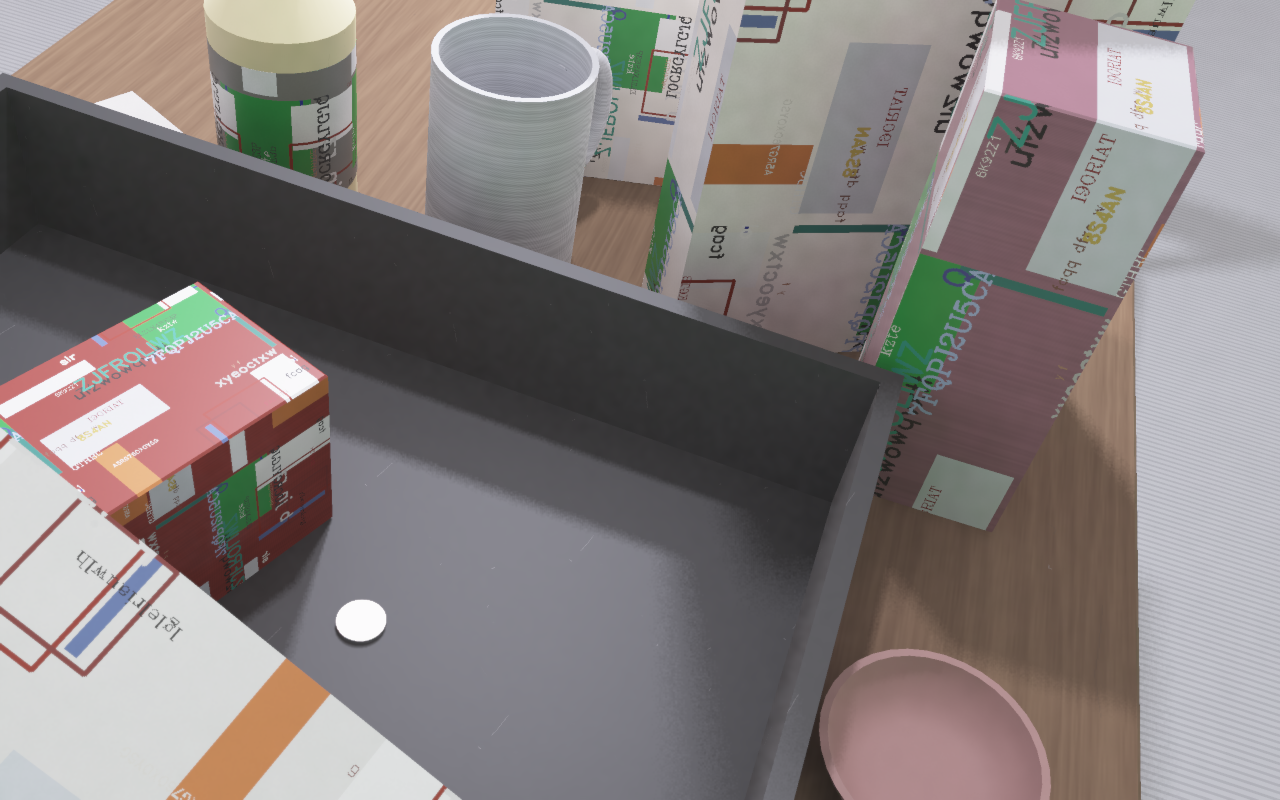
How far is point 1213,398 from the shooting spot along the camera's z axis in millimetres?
1769

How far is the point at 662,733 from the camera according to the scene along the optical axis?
0.44m

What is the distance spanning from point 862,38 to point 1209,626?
122.4 centimetres

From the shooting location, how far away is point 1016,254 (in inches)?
17.28

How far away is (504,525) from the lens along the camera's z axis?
49.1cm

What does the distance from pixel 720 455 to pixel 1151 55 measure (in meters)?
0.23

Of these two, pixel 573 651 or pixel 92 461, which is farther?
pixel 573 651

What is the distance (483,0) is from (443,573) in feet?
1.49

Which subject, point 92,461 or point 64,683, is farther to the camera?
point 92,461

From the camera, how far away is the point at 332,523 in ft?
1.57

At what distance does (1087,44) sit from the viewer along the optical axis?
43.6 centimetres

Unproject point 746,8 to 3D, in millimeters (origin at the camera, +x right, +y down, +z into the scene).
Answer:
(39, -143, 454)

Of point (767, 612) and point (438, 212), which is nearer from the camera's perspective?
point (767, 612)

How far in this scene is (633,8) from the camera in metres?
0.60

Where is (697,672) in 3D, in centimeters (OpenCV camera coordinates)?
(2.1, 10.0, 45.7)

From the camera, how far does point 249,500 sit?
428 millimetres

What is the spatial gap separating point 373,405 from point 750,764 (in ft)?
0.71
